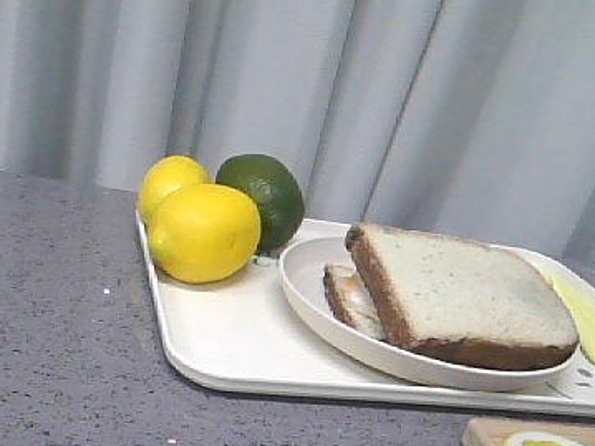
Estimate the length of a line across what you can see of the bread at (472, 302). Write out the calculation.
Physical size: about 13.7 cm
Opposite edges: (363, 284), (571, 319)
Apparent size = sqrt((571 - 363)^2 + (319 - 284)^2) = 211 px
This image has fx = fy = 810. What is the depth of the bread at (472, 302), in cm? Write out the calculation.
Depth = focal length * physical size / apparent size = 810 * 13.7 / 211 = 52.6 cm
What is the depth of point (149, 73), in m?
0.638
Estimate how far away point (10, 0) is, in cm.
59.9
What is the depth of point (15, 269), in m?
0.508
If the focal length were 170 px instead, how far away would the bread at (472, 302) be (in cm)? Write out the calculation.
Depth = focal length * physical size / apparent size = 170 * 13.7 / 211 = 11.0 cm
